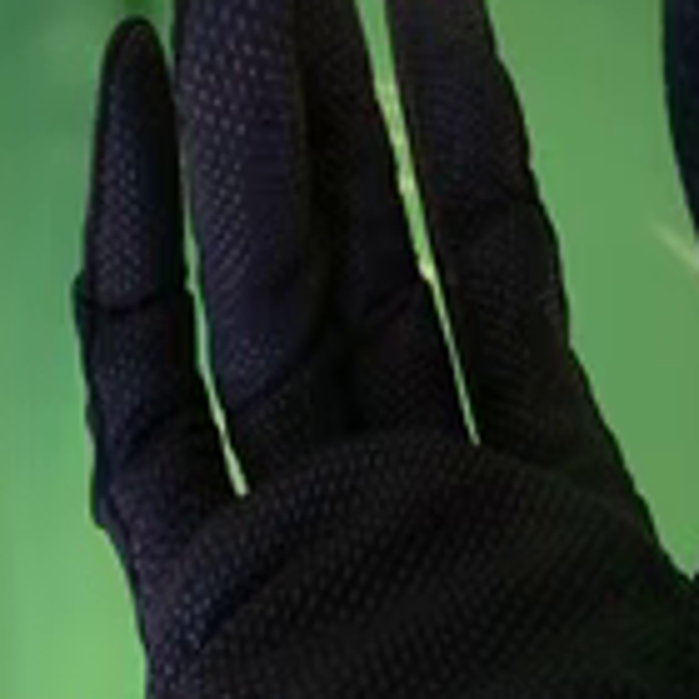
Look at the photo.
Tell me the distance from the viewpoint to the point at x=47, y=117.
74.7 cm
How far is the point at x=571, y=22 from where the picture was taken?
65.9 cm
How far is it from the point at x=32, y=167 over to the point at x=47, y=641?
44.2 cm
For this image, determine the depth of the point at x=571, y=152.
68.7 cm
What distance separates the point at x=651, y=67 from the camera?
66.5 cm
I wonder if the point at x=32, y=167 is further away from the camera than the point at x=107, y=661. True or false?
false
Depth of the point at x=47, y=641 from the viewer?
94.0 cm
